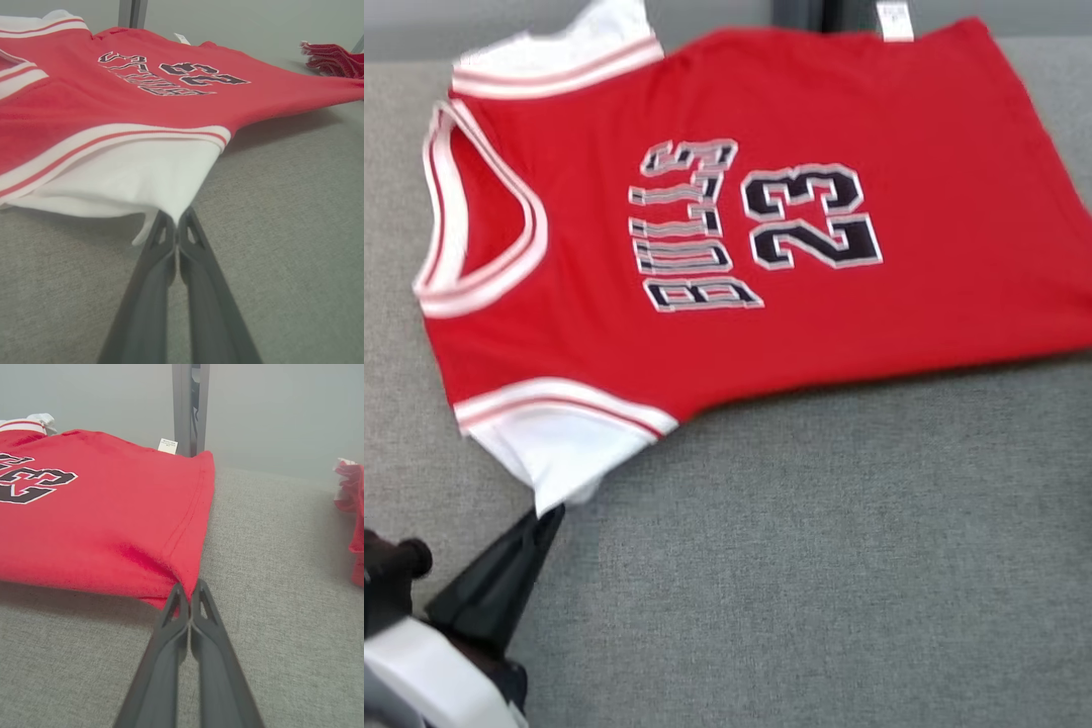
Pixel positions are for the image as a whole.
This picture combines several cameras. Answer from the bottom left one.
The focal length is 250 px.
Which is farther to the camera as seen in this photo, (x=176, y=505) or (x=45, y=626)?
(x=176, y=505)

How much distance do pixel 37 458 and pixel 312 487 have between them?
1.018 feet

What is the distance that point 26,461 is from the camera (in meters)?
0.285

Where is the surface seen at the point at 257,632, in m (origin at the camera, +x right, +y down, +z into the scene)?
(0.043, 0.050, 0.139)

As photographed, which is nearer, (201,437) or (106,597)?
(106,597)

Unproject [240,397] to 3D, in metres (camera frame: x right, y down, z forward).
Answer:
(0.111, -0.281, 0.491)

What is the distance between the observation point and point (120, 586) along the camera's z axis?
0.134 metres

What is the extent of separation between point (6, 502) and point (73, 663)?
15.7 cm

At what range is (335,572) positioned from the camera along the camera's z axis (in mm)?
173

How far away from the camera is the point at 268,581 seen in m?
0.166

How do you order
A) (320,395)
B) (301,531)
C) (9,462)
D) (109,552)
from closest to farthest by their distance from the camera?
1. (109,552)
2. (301,531)
3. (9,462)
4. (320,395)

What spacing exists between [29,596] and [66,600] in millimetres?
25

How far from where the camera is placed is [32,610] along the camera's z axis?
14.9cm

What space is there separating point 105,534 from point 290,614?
0.132 metres

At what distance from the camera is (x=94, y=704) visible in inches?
4.43

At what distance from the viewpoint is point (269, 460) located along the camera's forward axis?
0.545m

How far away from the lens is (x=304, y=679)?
0.395 ft

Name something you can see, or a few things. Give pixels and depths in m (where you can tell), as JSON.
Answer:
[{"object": "small white label", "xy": [168, 446]}, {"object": "grey metal post", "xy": [185, 409], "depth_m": 0.533}]
